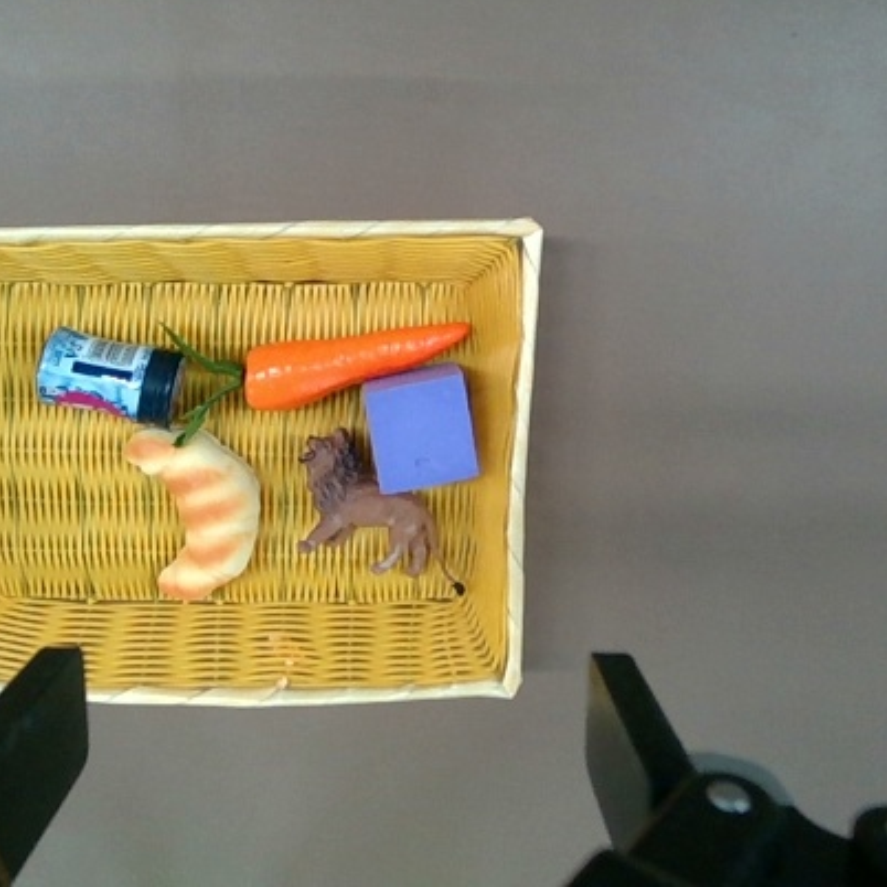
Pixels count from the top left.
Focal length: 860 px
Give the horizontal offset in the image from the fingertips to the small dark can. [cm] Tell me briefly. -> 16.1 cm to the left or so.
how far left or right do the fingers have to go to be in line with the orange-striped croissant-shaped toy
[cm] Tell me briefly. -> 10.9 cm to the left, more or less.
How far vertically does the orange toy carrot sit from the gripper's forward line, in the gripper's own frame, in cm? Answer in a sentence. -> It's 1.7 cm up.
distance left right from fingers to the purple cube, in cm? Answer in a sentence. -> It comes to 2.4 cm to the right.
